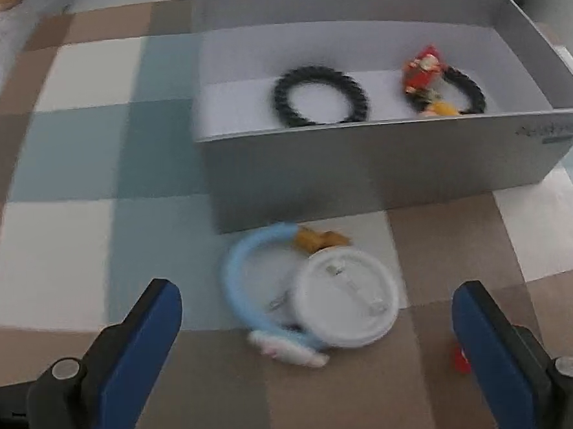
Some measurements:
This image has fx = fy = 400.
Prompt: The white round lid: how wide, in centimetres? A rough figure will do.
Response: 4 cm

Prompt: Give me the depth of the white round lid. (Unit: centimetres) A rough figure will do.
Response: 15 cm

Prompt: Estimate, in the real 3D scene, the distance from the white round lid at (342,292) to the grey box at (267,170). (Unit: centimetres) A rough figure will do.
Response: 5 cm

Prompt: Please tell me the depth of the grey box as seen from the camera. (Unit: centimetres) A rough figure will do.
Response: 14 cm

